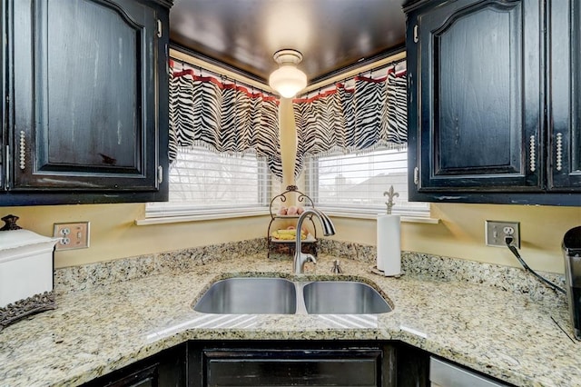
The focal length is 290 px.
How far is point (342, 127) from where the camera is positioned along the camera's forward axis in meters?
1.85

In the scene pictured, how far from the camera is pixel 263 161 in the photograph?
6.96 feet

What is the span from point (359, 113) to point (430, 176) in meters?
0.72

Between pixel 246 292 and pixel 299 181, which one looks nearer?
pixel 246 292

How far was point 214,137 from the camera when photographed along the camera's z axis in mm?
1726

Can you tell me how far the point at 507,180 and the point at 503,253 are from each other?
47 centimetres

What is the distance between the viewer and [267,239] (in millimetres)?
2004

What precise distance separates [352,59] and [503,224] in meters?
1.21

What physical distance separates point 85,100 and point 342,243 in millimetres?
1497

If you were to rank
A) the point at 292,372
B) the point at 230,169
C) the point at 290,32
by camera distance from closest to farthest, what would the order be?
the point at 292,372 → the point at 290,32 → the point at 230,169

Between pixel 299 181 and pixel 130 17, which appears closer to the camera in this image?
pixel 130 17

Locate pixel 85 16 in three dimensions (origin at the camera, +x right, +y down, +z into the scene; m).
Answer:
(-0.70, -0.60, 1.01)

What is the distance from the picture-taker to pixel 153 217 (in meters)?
1.51

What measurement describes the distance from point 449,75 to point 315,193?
1180 millimetres

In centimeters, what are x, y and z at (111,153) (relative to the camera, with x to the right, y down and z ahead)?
(-65, -15, 106)

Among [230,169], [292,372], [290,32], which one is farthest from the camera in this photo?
[230,169]

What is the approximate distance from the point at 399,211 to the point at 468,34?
0.89 meters

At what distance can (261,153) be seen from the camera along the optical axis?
2000 mm

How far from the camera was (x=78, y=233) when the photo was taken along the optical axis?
4.14ft

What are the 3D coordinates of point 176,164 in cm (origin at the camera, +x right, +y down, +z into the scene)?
(-64, -16, 166)

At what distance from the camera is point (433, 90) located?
1187 millimetres

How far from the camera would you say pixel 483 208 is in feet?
4.42
